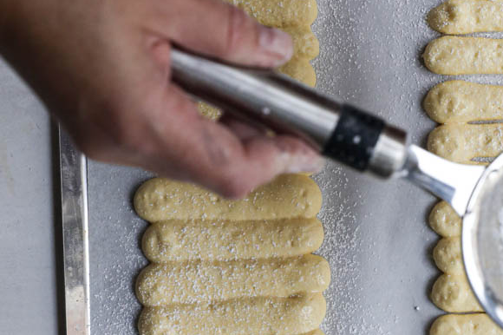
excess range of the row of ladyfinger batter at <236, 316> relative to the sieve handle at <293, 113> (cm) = 13.6
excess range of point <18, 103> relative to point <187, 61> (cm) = 15.2
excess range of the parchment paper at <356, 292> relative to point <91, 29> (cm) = 16.1
